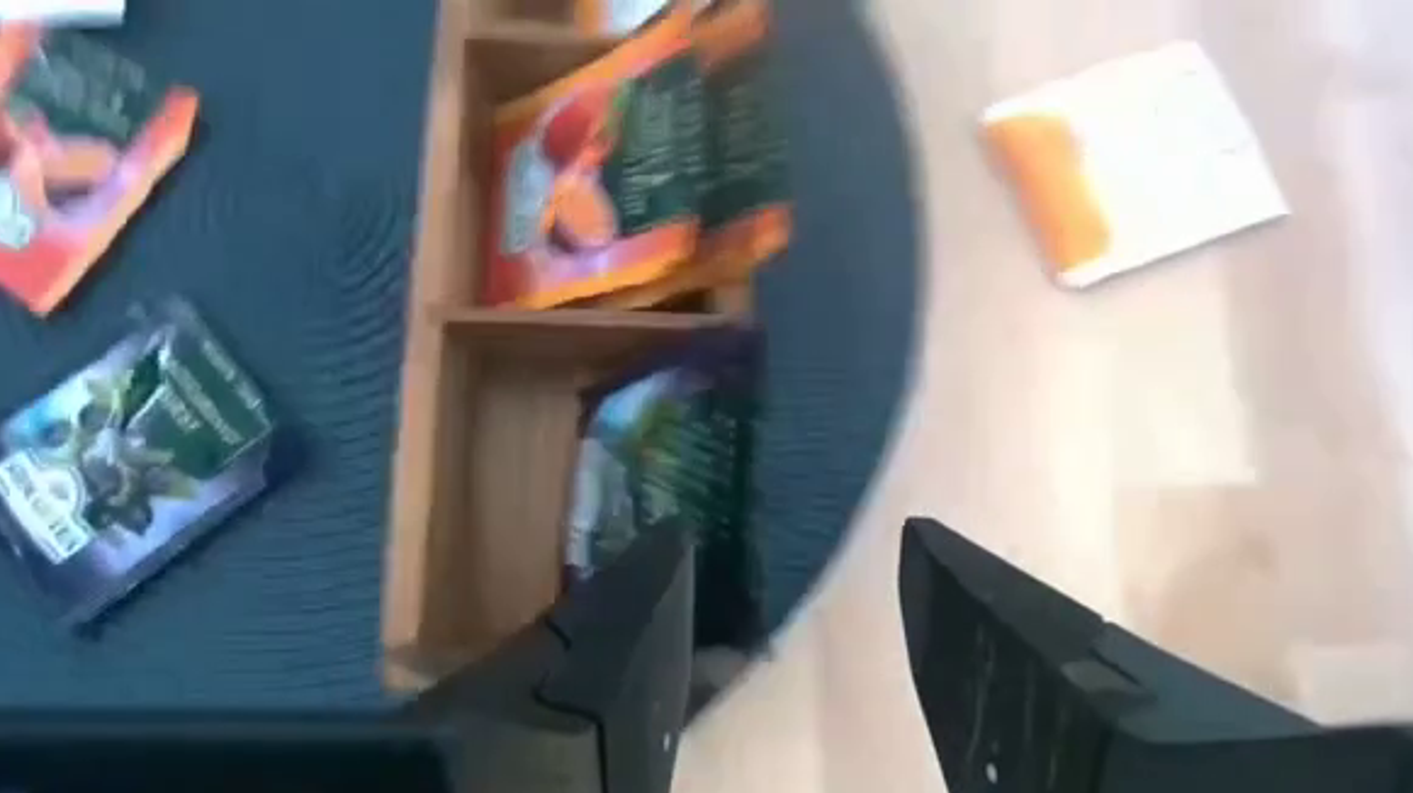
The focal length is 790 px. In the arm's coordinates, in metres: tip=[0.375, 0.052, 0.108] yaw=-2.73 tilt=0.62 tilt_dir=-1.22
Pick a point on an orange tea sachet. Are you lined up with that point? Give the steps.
Orange tea sachet: at (597, 142)
Where the gripper would land if lowered vertically: (776, 586)
Gap right in the image ≈ -0.042 m
Gap up in the image ≈ 0.107 m
Image right, in the arm's axes = (cos(yaw), sin(yaw)) = (cos(-2.73), sin(-2.73)) = (-0.916, -0.400)
Image up, in the arm's axes = (-sin(yaw), cos(yaw)) = (0.400, -0.916)
Move = gap right · image right + gap up · image up = -0.042 · (-0.916, -0.400) + 0.107 · (0.400, -0.916) = (0.081, -0.081) m
New position = tip + move = (0.375, 0.052) + (0.081, -0.081) = (0.456, -0.029) m
Distance to move = √(0.081² + (-0.081)²) = 0.115 m
Lined up (within 0.02 m)? 0.115 ≥ 0.02, so no
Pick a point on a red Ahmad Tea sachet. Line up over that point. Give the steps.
Red Ahmad Tea sachet: at (74, 130)
Where the gripper would land if lowered vertically: (776, 586)
Gap right in the image ≈ -0.203 m
Gap up in the image ≈ 0.135 m
Image right, in the arm's axes = (cos(yaw), sin(yaw)) = (cos(-2.73), sin(-2.73)) = (-0.916, -0.400)
Image up, in the arm's axes = (-sin(yaw), cos(yaw)) = (0.400, -0.916)
Move = gap right · image right + gap up · image up = -0.203 · (-0.916, -0.400) + 0.135 · (0.400, -0.916) = (0.240, -0.042) m
New position = tip + move = (0.375, 0.052) + (0.240, -0.042) = (0.615, 0.010) m
Distance to move = √(0.240² + (-0.042)²) = 0.244 m
Lined up to begin with (within 0.02 m)? 0.244 ≥ 0.02, so no
